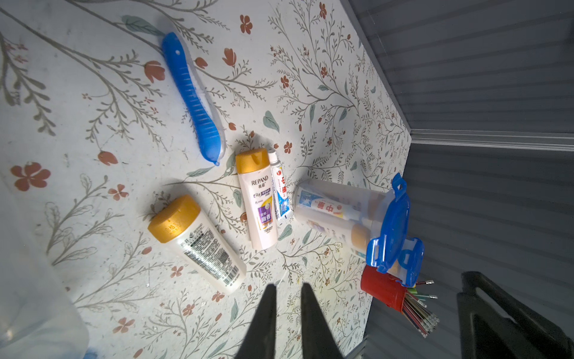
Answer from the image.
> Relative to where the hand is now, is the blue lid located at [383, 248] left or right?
Right
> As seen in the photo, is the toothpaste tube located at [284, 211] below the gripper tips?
No
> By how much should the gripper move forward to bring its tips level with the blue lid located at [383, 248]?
About 9.0 cm
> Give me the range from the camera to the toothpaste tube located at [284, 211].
About 29.7 cm
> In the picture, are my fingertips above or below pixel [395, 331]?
Above
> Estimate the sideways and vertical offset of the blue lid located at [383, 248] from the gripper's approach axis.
Right: 9.9 cm, down: 6.3 cm
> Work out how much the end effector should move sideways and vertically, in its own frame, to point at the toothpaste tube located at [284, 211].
Left: 0.2 cm, down: 8.5 cm
